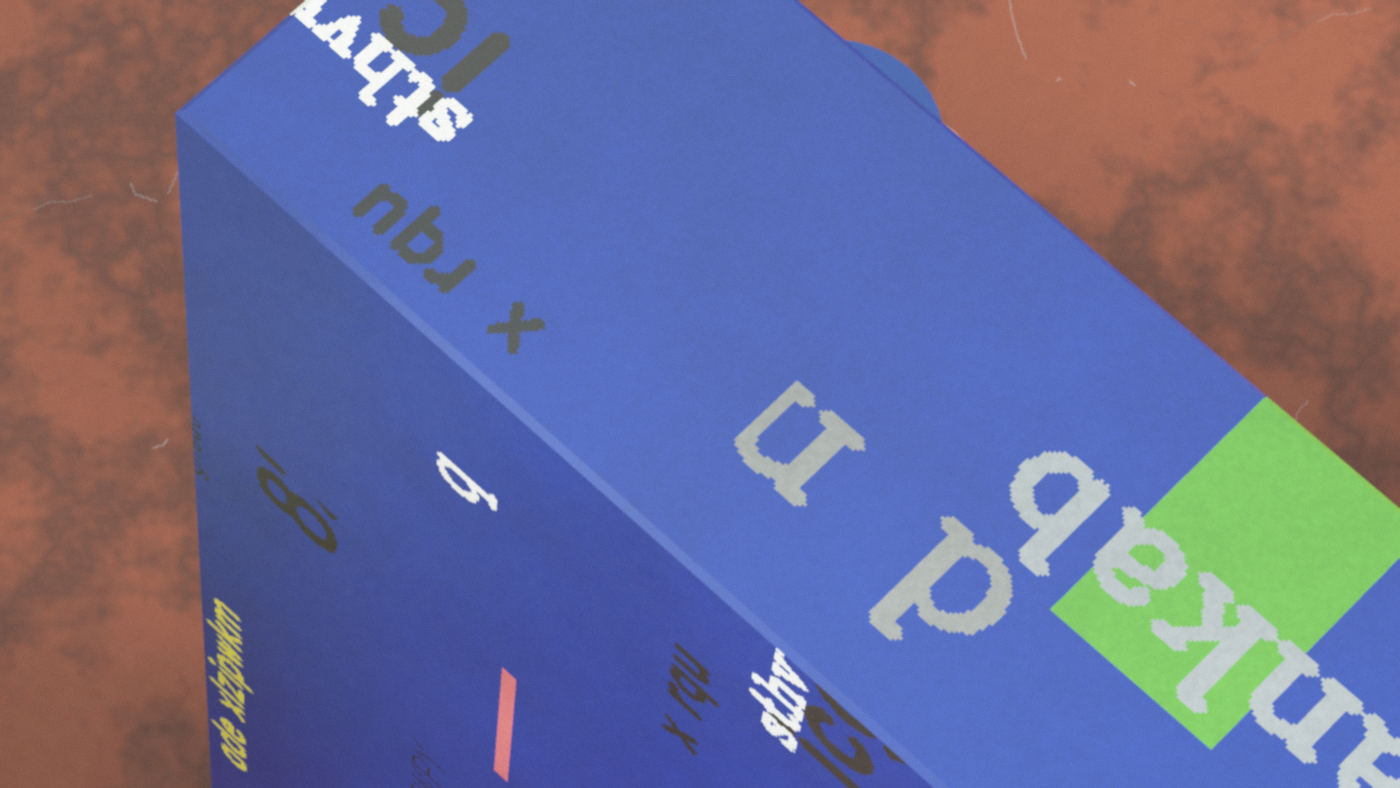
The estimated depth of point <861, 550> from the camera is 51 centimetres.
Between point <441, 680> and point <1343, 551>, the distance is 12 centimetres.
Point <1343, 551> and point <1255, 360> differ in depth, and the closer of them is point <1343, 551>.
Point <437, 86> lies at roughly 53 centimetres from the camera.
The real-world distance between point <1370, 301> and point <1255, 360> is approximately 2 centimetres.
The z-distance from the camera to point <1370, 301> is 84 centimetres.
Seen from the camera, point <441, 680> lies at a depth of 59 centimetres.
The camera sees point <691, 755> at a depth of 55 centimetres.
